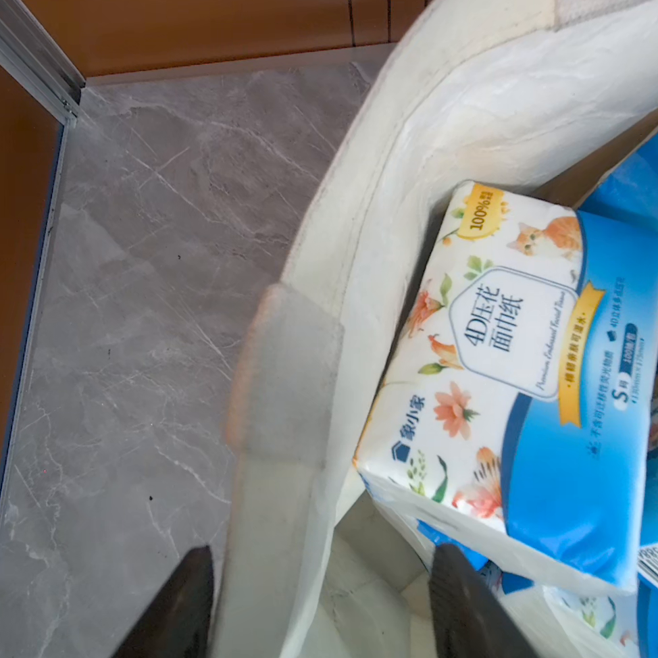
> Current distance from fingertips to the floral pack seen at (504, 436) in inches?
The floral pack seen at (504, 436) sits 3.4 inches from the gripper's fingertips.
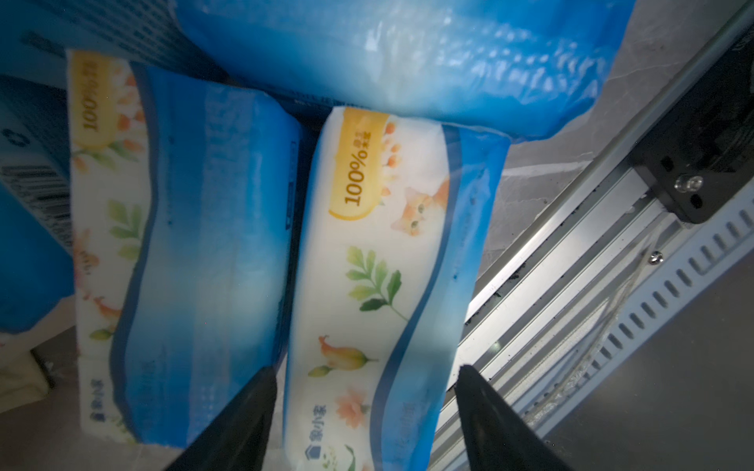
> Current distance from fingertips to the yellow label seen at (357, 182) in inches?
The yellow label seen at (357, 182) sits 2.6 inches from the gripper's fingertips.
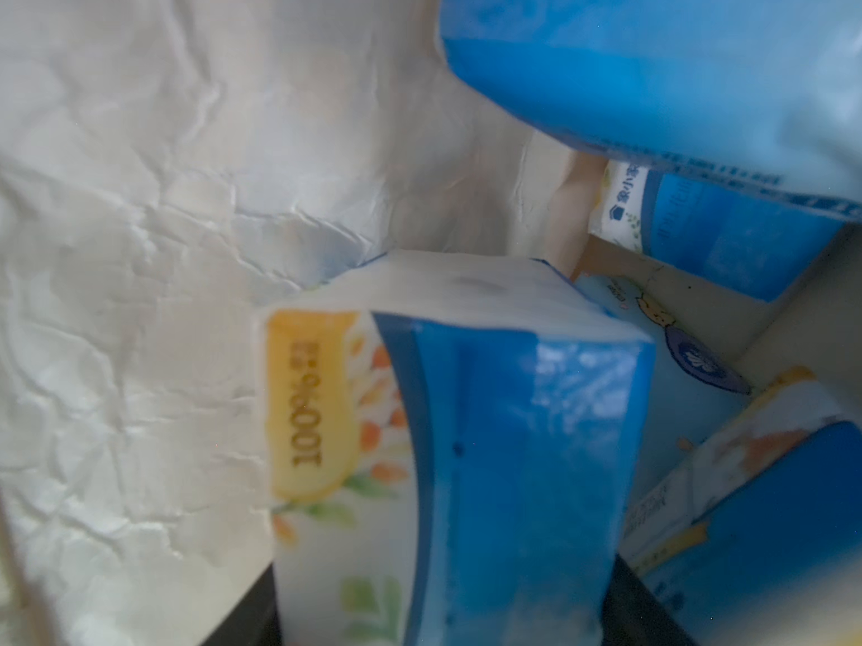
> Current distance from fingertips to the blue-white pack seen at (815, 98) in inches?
The blue-white pack seen at (815, 98) sits 4.0 inches from the gripper's fingertips.
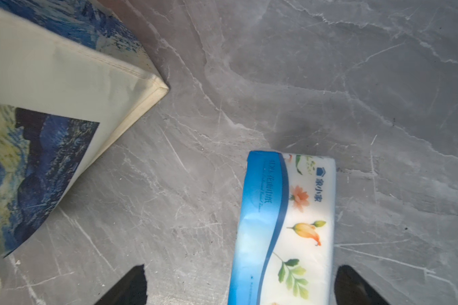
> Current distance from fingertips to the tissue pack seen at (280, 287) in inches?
The tissue pack sits 3.0 inches from the gripper's fingertips.
